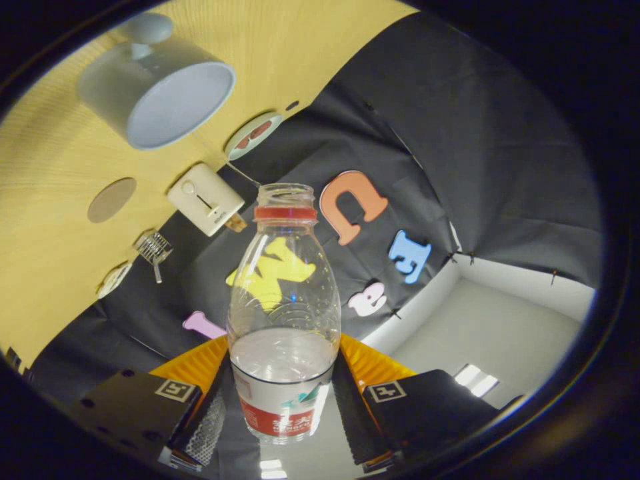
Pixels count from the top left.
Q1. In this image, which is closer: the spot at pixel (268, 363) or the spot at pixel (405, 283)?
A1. The spot at pixel (268, 363).

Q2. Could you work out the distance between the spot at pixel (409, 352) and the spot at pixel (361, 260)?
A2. 1.767 m.

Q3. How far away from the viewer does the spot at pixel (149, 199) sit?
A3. 0.396 m.

